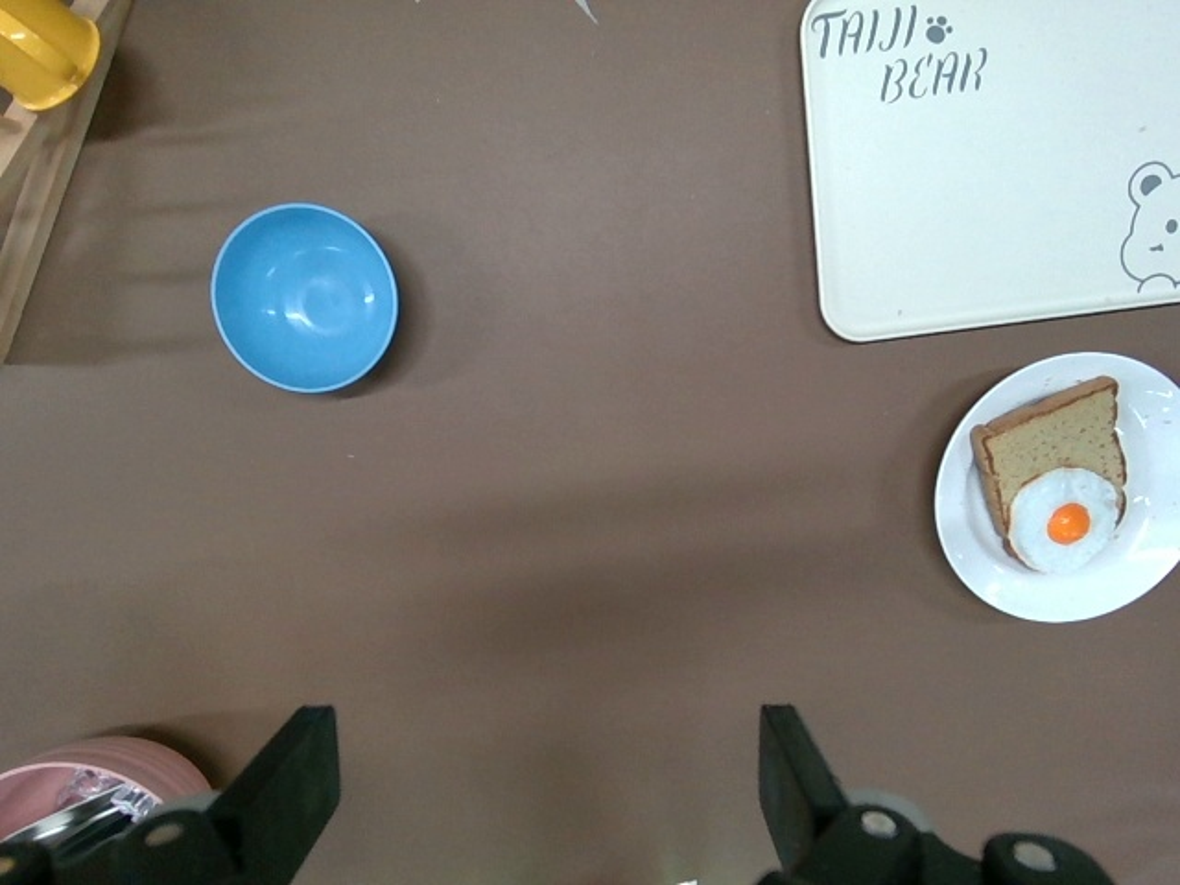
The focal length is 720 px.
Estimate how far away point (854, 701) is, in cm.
63.0
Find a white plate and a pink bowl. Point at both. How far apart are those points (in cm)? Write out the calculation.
White plate: at (1140, 554), depth ≈ 59.7 cm
Pink bowl: at (141, 764), depth ≈ 56.8 cm
Offset in the image plane ≈ 84.1 cm
Depth offset = 59.7 - 56.8 = 2.9 cm
Distance = sqrt(offset in the image plane^2 + depth offset^2) = sqrt(84.1^2 + 2.9^2) = 84.1 cm
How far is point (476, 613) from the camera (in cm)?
61.3
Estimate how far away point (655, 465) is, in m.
0.59
